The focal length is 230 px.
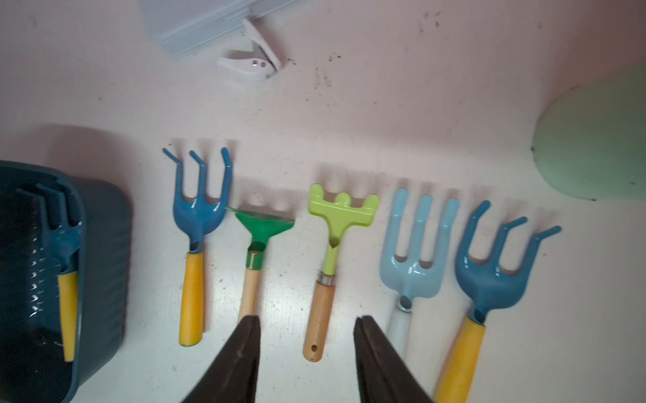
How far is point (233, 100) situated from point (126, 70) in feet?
0.471

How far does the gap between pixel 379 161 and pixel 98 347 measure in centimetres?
37.2

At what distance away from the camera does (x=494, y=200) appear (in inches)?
9.49

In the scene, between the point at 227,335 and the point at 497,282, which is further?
the point at 227,335

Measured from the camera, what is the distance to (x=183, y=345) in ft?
0.860

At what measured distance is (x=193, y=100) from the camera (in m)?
0.272

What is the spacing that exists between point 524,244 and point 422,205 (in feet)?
0.375

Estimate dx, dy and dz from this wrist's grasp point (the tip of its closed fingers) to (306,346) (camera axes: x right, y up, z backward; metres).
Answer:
(-0.007, -0.097, -0.150)

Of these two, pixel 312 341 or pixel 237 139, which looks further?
pixel 237 139

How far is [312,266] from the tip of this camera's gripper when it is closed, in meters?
0.171

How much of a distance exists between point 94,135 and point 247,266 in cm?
25.4

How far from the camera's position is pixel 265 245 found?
26.4 cm

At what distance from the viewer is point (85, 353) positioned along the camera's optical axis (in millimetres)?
240

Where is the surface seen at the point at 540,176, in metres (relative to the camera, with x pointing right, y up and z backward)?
(0.238, 0.024, -0.234)

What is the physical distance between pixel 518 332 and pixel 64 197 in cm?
56.2

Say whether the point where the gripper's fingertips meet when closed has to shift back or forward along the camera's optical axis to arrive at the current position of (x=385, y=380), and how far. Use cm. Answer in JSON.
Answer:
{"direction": "back", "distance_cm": 3.1}

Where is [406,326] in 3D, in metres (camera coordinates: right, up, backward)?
(0.100, -0.124, -0.240)

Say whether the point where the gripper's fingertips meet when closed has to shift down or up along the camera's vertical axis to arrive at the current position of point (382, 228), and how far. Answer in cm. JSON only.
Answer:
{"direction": "up", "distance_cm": 2.2}

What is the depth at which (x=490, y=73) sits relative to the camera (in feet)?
0.776

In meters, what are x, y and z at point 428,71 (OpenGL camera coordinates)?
(0.125, 0.131, -0.243)

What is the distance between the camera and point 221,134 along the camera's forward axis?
0.270 metres

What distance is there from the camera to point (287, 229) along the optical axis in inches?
10.33

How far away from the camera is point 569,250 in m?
0.235

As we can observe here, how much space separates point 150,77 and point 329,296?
0.322 meters

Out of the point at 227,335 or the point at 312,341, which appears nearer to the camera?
the point at 312,341
